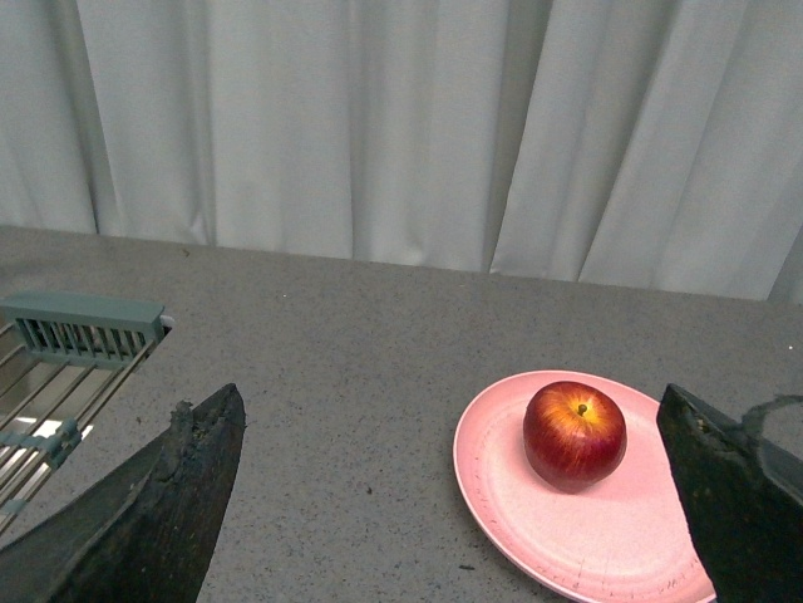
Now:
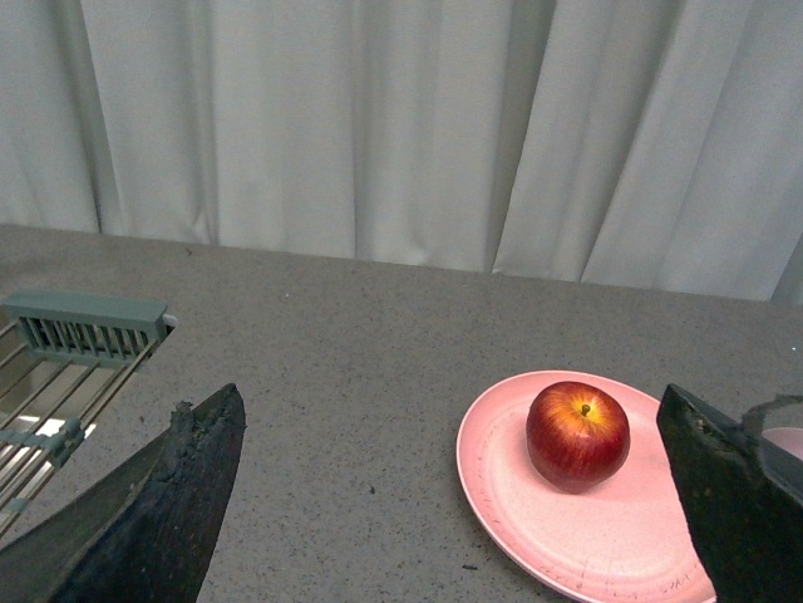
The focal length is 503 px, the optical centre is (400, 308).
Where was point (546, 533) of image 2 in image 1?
[543, 533]
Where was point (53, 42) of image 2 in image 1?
[49, 42]
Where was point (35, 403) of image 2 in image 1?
[32, 405]
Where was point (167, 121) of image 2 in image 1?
[164, 121]
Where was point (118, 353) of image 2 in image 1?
[115, 354]
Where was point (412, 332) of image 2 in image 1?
[409, 332]
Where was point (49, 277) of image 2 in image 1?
[46, 278]
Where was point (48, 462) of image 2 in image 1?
[45, 464]
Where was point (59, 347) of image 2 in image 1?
[56, 348]
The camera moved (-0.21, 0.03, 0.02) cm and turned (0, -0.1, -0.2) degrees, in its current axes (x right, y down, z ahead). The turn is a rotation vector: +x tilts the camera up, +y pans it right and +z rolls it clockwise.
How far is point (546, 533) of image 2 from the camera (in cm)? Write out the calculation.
Same point in image 1: (543, 533)
Lens distortion: small
With the camera's turn undone = (543, 533) rotated by (0, 0.1, 0.2) degrees = (543, 534)
Shift in x = 543 - 546 = -3 px, too small to triangulate
Depth by eye ≈ 37.8 cm
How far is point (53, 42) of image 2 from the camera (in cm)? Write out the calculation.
Same point in image 1: (49, 42)
Lens distortion: small
With the camera's turn undone = (49, 42) rotated by (0, 0.1, 0.2) degrees = (51, 41)
Shift in x = 51 - 53 = -2 px, too small to triangulate
Depth by eye ≈ 62.3 cm
